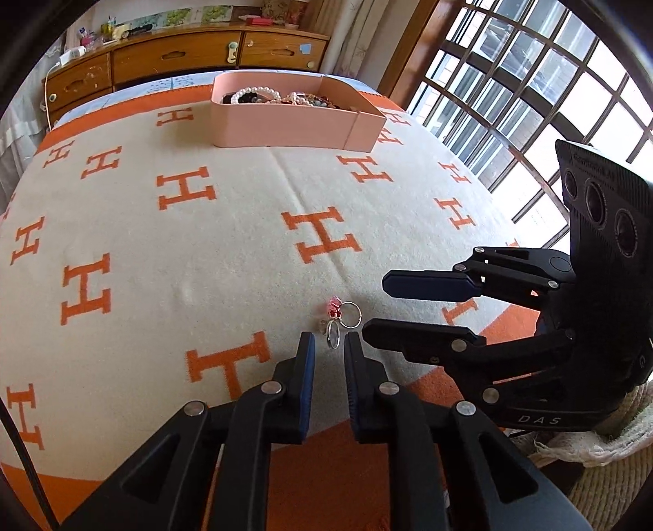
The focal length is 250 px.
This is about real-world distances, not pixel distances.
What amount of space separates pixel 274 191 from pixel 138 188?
117mm

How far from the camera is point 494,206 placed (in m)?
0.305

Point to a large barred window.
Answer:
(531, 102)

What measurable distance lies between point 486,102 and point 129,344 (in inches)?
35.58

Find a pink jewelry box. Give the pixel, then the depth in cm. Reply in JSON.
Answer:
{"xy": [286, 119], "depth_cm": 19.6}

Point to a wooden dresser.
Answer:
(184, 57)

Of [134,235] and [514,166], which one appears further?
[514,166]

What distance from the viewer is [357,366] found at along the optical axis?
9.3cm

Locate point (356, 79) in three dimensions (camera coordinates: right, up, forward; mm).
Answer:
(135, 844, 818)

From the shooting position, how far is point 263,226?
16.6 cm

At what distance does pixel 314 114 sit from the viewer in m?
0.199

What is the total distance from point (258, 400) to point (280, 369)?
24mm

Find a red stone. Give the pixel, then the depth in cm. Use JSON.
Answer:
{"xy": [336, 307], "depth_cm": 14.8}

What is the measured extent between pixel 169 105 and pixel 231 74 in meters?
0.094

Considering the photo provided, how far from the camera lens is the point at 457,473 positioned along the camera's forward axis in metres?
0.047

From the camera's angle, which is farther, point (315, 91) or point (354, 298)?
point (315, 91)

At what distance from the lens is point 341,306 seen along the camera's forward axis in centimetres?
15.2

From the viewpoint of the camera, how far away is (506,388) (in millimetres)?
70

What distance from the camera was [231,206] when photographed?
16.8 cm

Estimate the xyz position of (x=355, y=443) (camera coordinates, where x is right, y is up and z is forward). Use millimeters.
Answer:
(16, -89, 113)

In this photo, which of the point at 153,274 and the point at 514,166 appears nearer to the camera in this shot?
the point at 153,274
